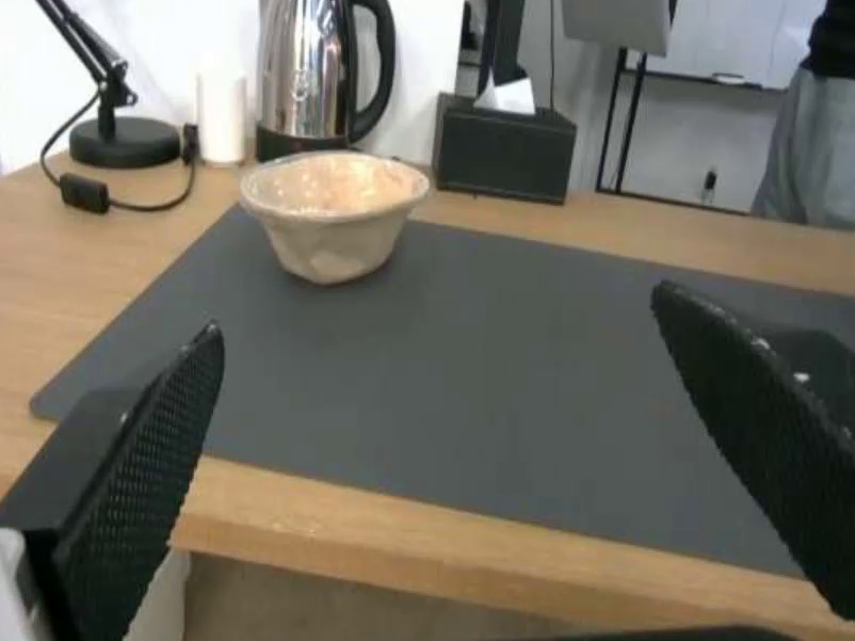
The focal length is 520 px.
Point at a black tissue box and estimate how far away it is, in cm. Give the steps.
Location: (489, 151)
Opposite edges: (435, 140), (571, 157)
Span in pixels = sqrt((571 - 435)^2 + (157 - 140)^2) = 137 px
Actual span: about 20.5 cm
Depth = focal length * actual span / span in pixels = 520 * 20.5 / 137 = 77.8 cm
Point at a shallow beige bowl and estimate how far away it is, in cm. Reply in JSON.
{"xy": [312, 224], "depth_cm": 43.4}
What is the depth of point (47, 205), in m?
0.580
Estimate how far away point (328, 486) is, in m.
0.295
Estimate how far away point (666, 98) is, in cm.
274.7
